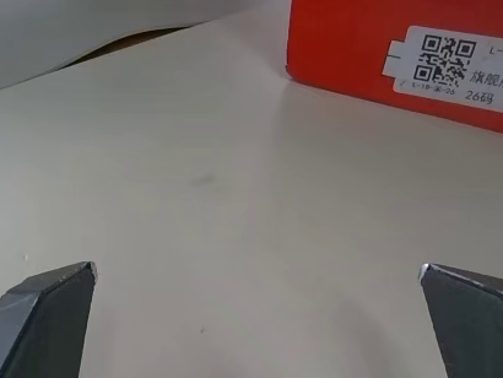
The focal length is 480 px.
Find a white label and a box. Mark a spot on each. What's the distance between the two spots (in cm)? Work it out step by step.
White label: at (460, 68), depth ≈ 19.6 cm
Box: at (498, 46), depth ≈ 18.5 cm
Offset across the image ≈ 1.1 cm
Depth offset = 19.6 - 18.5 = 1.1 cm
Distance = √(offset across the image² + depth offset²) = √(1.1² + 1.1²) = 1.6 cm
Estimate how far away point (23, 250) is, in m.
0.15
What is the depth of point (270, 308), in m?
0.14
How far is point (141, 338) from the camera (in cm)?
13.2
